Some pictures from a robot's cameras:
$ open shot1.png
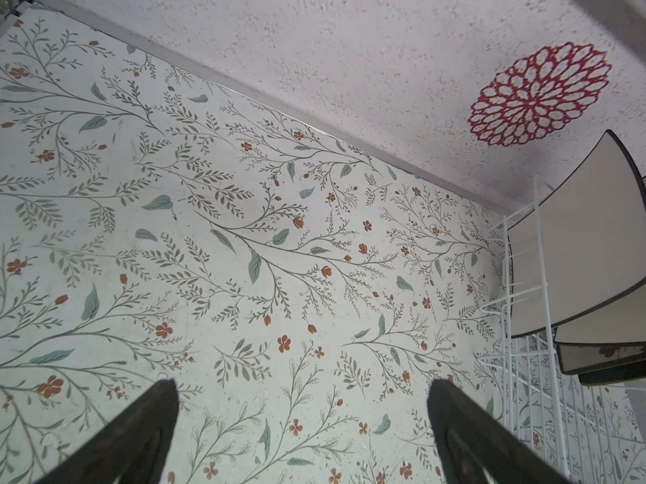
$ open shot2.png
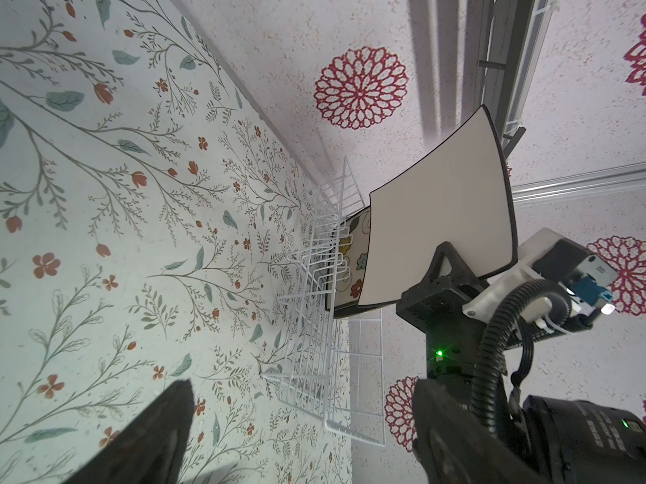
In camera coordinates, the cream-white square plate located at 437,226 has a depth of 36.5 centimetres.
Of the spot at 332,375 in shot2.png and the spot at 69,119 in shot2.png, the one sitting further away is the spot at 332,375 in shot2.png.
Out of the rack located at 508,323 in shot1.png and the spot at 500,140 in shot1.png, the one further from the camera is the spot at 500,140 in shot1.png.
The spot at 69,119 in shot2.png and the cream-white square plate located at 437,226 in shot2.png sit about 39.5 centimetres from each other.
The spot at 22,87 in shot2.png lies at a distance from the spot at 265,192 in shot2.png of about 30.9 centimetres.
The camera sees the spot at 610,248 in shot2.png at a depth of 69.7 centimetres.
